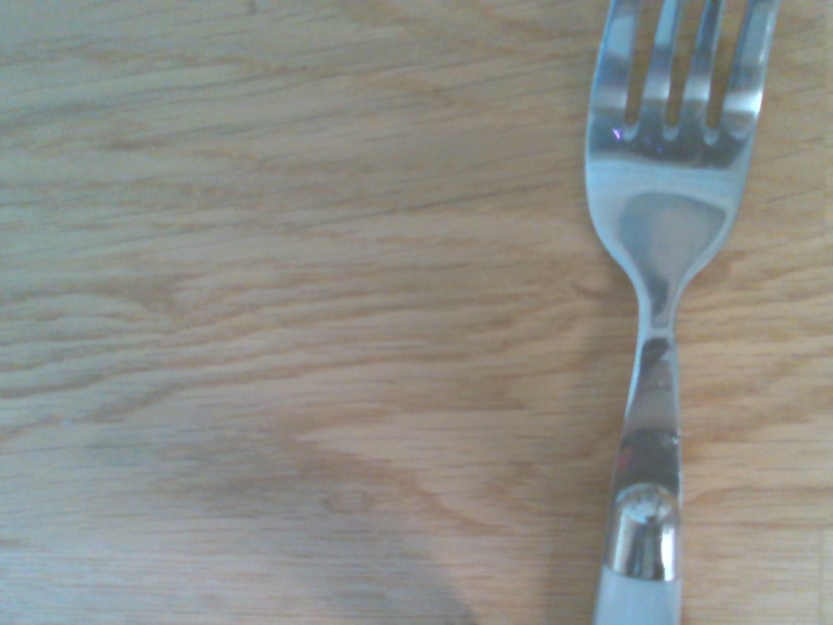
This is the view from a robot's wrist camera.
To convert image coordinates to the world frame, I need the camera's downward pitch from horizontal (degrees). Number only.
82
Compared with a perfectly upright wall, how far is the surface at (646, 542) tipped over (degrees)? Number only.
78
